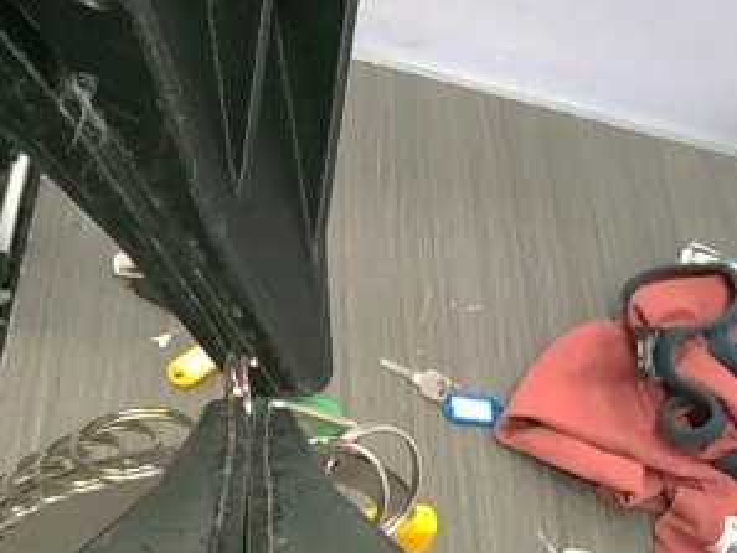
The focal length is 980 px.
Using depth, how far is the point at (x=433, y=48) from the point at (x=653, y=189)? 24.0 centimetres
Which is at less depth: the point at (x=366, y=286) or the point at (x=433, y=48)? the point at (x=366, y=286)
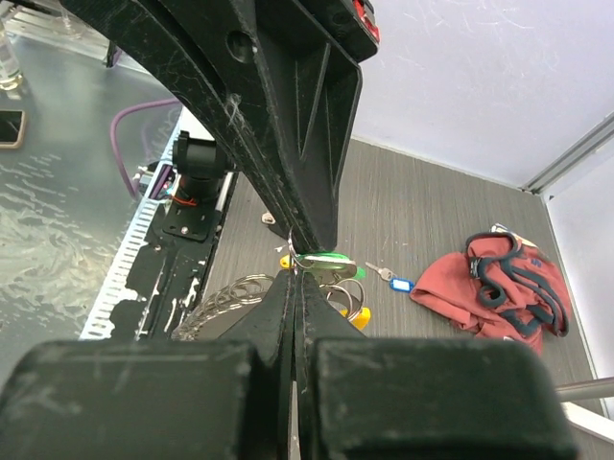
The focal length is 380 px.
Using depth, how far is the point at (x=571, y=418) from the point at (x=278, y=20)? 73.2 centimetres
Which is at less depth: the point at (x=119, y=34) or the point at (x=389, y=180)? the point at (x=119, y=34)
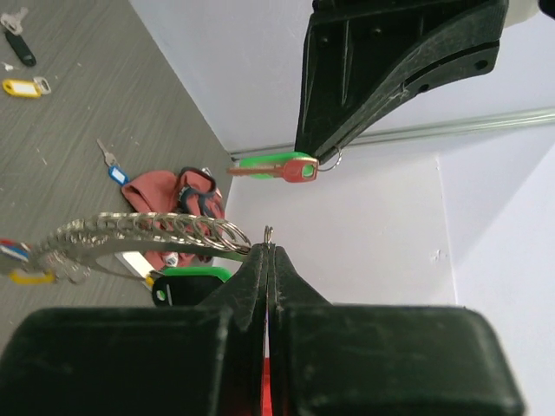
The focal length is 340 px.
Using depth, how far is the point at (x=257, y=155) from the point at (x=167, y=130)? 37.2 centimetres
Which is at less depth: the point at (x=257, y=155) or the point at (x=368, y=42)? the point at (x=368, y=42)
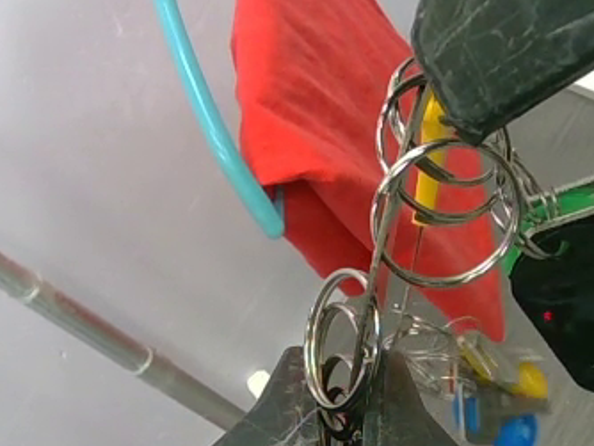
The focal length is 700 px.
Using depth, how far is the point at (x=340, y=176) from the point at (x=217, y=336)? 46.2 centimetres
Which is at less depth: the point at (x=47, y=411) or the point at (x=340, y=176)? the point at (x=340, y=176)
